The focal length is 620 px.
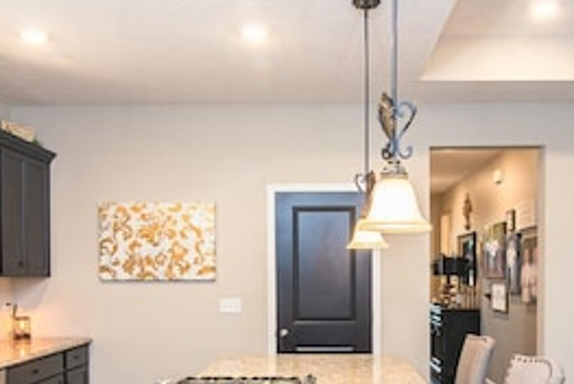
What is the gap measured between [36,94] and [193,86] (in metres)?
1.19

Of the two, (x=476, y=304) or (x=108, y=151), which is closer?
(x=108, y=151)

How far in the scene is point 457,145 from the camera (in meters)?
4.80

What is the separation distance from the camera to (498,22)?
4.01 metres

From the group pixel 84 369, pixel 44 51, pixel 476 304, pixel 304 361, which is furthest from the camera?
pixel 476 304

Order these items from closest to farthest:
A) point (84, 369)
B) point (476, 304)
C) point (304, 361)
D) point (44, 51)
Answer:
point (304, 361) < point (44, 51) < point (84, 369) < point (476, 304)

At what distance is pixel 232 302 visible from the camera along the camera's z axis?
4775mm

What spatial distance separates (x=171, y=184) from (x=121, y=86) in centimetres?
83

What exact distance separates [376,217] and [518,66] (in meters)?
2.51

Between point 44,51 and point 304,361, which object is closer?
point 304,361

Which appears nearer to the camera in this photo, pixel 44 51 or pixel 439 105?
pixel 44 51

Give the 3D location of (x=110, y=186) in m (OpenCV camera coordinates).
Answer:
(-1.36, -0.01, 4.96)

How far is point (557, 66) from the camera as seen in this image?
4218 mm

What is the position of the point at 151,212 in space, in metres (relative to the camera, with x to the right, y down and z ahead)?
(-1.04, 0.19, 4.90)

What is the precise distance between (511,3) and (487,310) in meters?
4.25

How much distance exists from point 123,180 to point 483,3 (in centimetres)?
288

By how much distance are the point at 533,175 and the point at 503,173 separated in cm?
108

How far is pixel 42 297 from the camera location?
487 centimetres

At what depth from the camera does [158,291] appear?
4.83 m

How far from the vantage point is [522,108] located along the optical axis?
15.7ft

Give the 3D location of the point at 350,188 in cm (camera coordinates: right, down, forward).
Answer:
(49, 0, 477)

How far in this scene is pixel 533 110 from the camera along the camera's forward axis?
189 inches

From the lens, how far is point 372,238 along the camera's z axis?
9.82 feet
